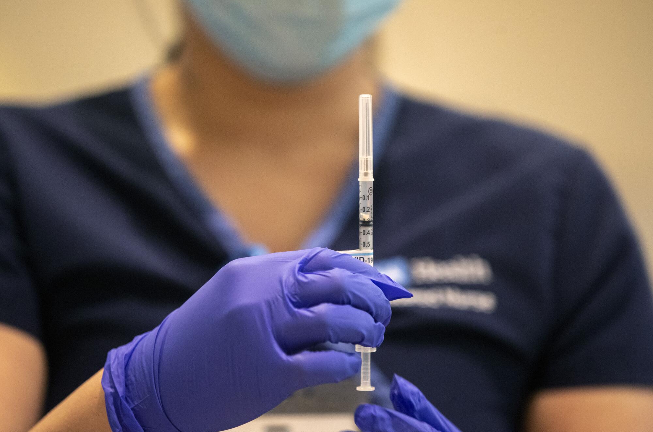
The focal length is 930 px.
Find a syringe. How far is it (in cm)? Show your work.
Position in the image: (363, 212)
Endpoints: (363, 94), (366, 390)
Apparent size = √((366 - 363)² + (390 - 94)²) = 296 px
Physical size ≈ 14.5 cm
Distance = focal length × physical size / apparent size = 930 × 14.5 / 296 = 45.6 cm
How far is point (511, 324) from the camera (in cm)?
60.0
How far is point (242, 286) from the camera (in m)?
0.414
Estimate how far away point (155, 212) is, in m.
0.606
